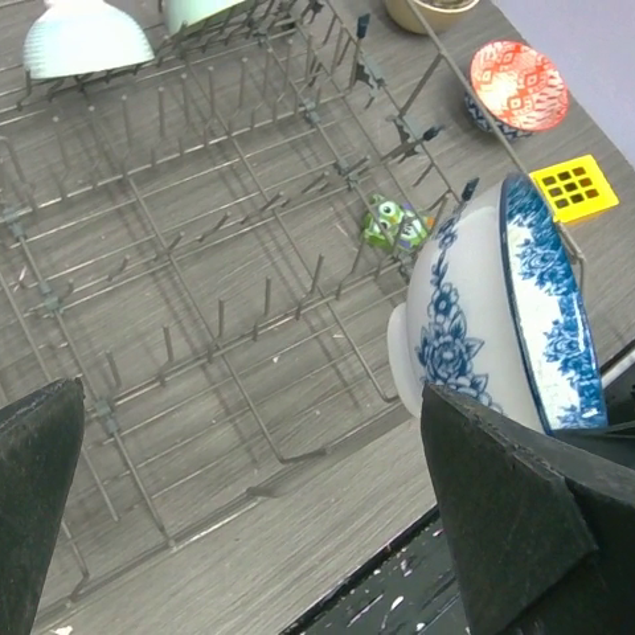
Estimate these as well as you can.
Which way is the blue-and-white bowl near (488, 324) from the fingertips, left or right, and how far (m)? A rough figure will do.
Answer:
0.07 m to the right to line up with the blue-and-white bowl near (488, 324).
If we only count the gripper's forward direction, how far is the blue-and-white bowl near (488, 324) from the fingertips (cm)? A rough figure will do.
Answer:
2 cm or so.
